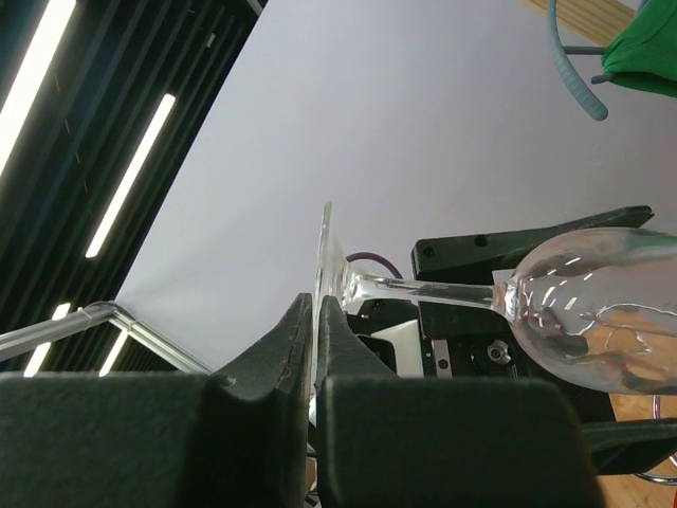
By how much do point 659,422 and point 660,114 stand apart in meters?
0.80

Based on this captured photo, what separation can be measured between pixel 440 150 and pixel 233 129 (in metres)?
0.43

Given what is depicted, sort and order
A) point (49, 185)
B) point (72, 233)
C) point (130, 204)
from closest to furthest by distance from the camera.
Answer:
point (49, 185) < point (72, 233) < point (130, 204)

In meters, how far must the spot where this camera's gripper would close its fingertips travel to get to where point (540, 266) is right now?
0.09

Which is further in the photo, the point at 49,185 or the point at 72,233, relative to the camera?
the point at 72,233

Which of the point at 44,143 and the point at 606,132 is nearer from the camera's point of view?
the point at 606,132

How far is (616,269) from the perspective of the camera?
0.15 m

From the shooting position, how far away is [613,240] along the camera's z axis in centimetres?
16.2

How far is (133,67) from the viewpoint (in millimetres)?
2197

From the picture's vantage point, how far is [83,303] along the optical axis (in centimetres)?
284.7

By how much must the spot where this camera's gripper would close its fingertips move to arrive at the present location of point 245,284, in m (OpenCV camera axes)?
(-0.188, 0.052, 0.747)

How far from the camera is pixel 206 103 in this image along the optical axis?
2939 mm

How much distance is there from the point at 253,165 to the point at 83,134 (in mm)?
1775

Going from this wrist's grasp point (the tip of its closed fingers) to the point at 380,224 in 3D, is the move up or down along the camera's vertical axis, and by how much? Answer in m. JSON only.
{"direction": "up", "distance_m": 0.073}

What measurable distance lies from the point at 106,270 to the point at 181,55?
154.4 centimetres

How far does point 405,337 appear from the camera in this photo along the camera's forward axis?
0.864 feet

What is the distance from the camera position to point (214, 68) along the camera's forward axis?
279.8 cm

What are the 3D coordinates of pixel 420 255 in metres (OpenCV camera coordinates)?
(0.053, 0.003, 0.258)

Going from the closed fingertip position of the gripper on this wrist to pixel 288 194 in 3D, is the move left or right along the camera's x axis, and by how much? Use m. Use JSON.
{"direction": "left", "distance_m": 0.092}

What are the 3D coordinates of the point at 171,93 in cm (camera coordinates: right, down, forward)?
(-102.9, -99.1, 257.3)

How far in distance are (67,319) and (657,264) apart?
95.1cm

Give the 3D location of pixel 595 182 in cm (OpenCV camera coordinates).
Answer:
(49.1, -13.0, 77.1)

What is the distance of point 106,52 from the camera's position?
2.00m

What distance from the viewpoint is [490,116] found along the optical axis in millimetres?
784

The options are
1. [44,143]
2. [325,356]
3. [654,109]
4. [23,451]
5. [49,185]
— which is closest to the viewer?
[23,451]

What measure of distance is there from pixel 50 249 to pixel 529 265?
2.78m
